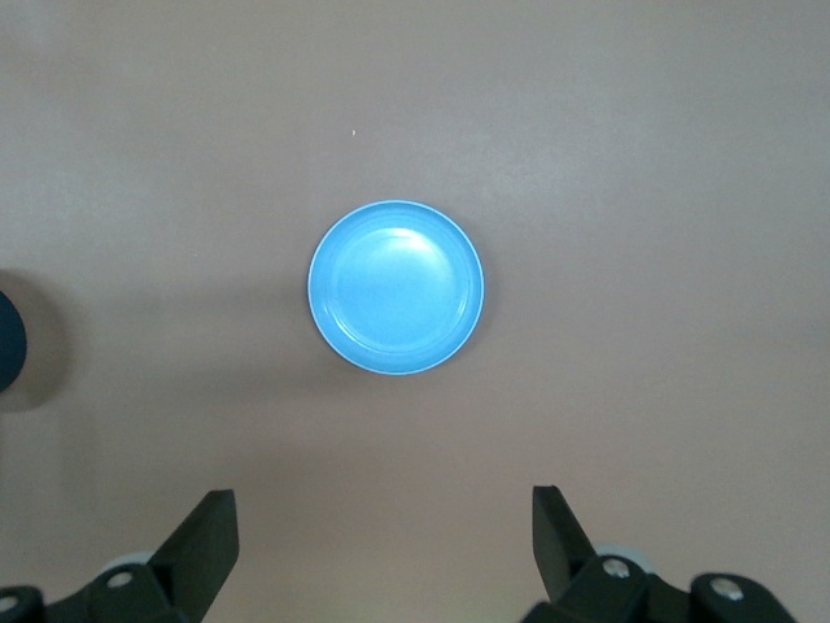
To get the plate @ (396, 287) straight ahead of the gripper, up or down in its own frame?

up

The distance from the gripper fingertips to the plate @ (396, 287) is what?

42.4 cm

